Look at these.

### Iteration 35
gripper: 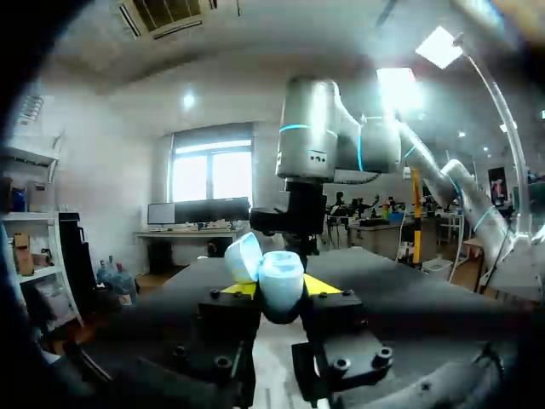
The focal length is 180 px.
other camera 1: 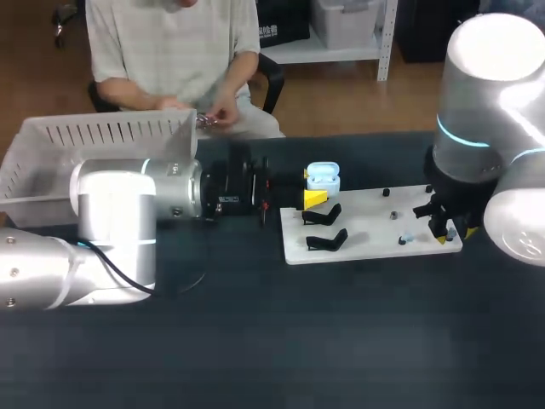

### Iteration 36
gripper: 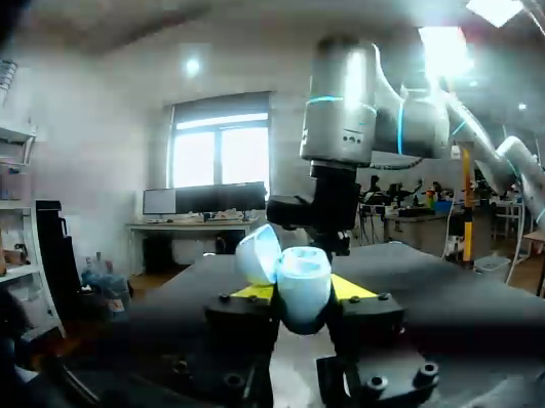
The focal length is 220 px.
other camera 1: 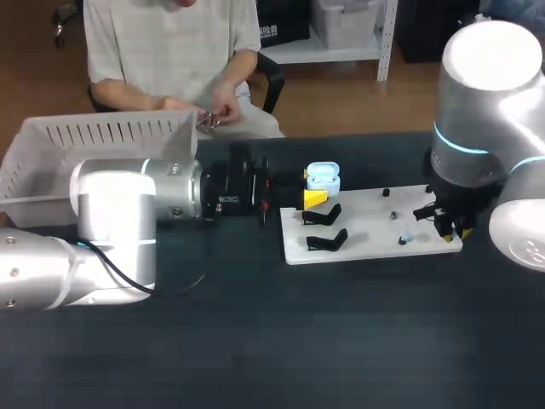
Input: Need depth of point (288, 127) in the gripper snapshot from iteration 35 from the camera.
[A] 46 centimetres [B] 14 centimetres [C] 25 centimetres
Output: C
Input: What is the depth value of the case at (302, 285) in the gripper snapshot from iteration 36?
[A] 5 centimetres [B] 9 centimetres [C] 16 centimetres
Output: B
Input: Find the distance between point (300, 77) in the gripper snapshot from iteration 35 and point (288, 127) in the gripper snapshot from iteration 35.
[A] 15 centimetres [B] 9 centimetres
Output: B
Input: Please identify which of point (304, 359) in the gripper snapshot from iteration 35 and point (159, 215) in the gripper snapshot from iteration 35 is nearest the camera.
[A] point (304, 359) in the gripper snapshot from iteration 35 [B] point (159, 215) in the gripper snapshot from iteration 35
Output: A
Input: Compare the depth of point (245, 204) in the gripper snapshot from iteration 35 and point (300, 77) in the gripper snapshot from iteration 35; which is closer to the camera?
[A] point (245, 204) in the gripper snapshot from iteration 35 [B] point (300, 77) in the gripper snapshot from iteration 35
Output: B
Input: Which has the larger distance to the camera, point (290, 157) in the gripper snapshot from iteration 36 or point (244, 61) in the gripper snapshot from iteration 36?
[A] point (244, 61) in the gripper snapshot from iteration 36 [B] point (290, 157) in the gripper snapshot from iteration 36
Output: B
